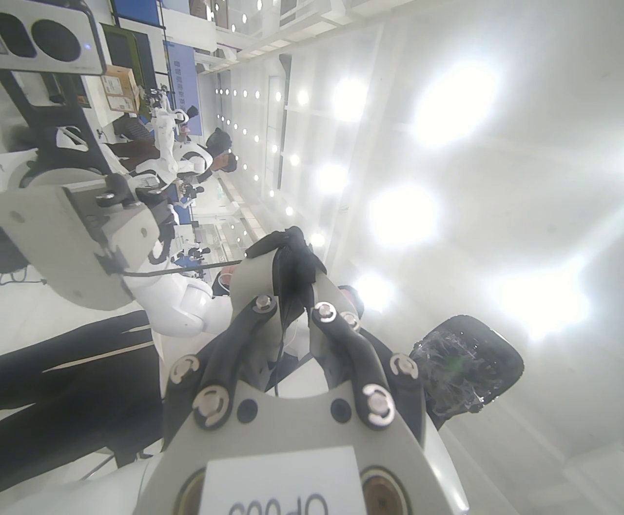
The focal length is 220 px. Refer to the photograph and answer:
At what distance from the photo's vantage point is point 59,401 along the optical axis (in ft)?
1.85

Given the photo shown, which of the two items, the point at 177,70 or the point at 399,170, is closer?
the point at 399,170

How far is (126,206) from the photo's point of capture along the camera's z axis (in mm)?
138

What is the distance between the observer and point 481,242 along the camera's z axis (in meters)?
3.18

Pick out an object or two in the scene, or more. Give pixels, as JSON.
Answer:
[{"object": "thin dark zip tie", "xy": [185, 269]}]

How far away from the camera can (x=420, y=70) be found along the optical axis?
3.35 meters

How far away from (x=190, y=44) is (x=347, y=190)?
180.72 inches

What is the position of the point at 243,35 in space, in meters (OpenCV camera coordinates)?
(-1.359, -5.339, 5.263)

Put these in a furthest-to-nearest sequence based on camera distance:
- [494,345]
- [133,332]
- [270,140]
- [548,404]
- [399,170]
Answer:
[270,140], [399,170], [548,404], [133,332], [494,345]

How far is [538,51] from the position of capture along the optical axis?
2.47 m

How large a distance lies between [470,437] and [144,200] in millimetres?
5041

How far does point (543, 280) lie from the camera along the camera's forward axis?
2.83m

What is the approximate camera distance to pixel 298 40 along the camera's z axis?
189.57 inches

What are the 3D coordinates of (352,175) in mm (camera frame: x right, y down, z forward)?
(1089, -1656, 4489)

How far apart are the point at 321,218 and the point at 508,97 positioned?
3475mm

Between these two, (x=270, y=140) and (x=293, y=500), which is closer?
(x=293, y=500)

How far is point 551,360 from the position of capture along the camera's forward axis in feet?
9.24

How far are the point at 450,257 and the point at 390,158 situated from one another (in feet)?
6.48
